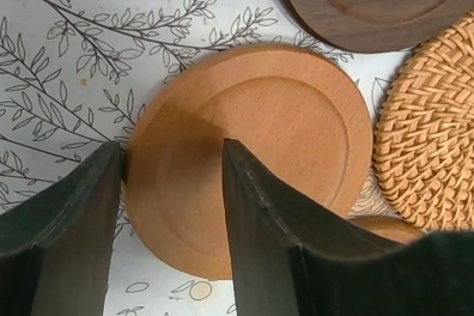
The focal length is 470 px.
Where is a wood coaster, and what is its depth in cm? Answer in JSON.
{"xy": [283, 99], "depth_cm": 15.2}
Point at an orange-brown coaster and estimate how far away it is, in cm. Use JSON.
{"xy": [399, 231], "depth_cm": 18.6}
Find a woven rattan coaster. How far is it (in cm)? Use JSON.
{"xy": [466, 138], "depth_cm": 18.0}
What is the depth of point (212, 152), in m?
0.154
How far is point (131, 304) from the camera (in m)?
0.177
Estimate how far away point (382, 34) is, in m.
0.154
